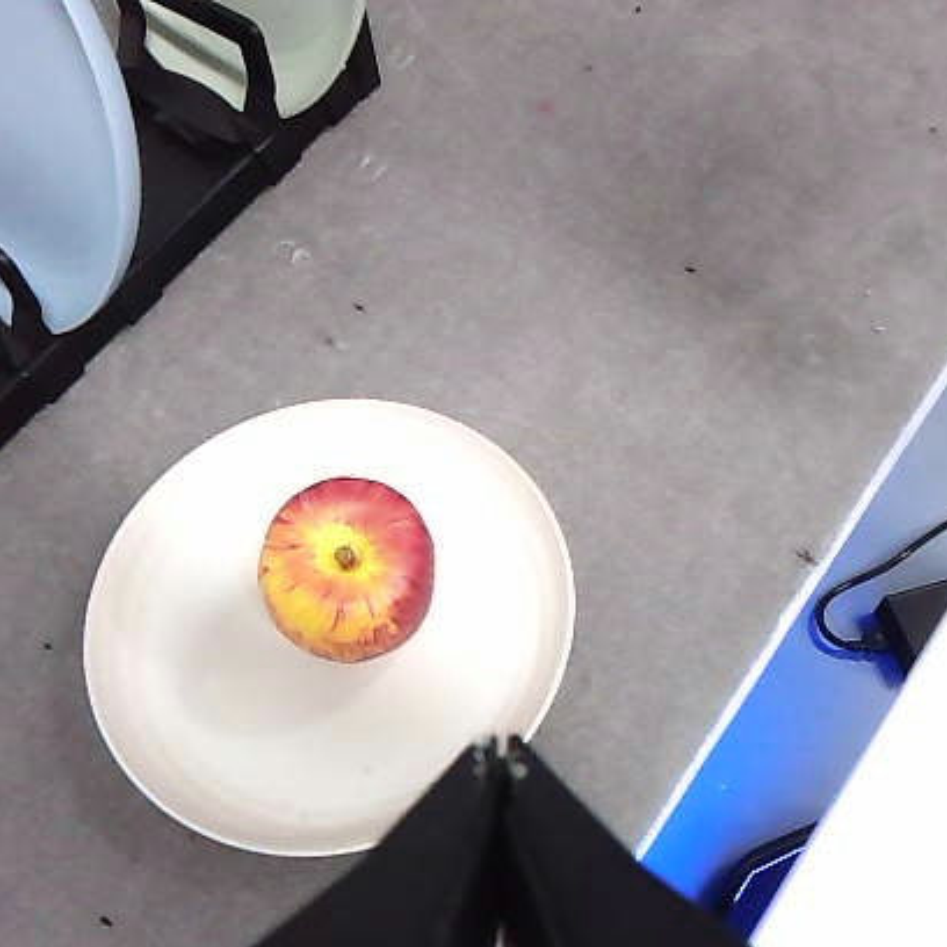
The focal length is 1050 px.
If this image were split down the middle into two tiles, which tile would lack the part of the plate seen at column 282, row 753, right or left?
Right.
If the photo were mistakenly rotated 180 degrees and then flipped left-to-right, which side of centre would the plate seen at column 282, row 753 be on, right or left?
Left.
